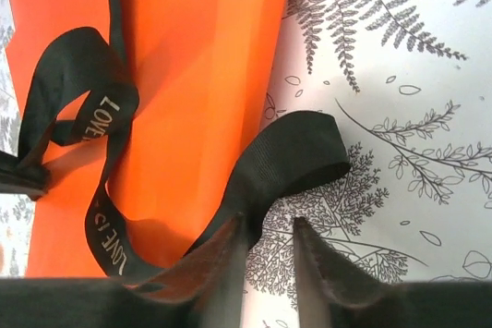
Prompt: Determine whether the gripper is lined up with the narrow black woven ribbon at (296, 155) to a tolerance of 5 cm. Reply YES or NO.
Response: YES.

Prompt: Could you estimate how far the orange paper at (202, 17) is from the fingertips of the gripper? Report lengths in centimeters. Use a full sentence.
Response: The Euclidean distance from the gripper fingertips to the orange paper at (202, 17) is 10.6 cm.

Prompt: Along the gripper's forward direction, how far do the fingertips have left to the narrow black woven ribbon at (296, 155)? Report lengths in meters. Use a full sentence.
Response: Ignoring sideways offset, the narrow black woven ribbon at (296, 155) is ahead of the fingertips along the approach axis by 0.014 m.

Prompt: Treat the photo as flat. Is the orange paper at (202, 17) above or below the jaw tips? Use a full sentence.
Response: In the photo, the orange paper at (202, 17) is above the jaw tips.

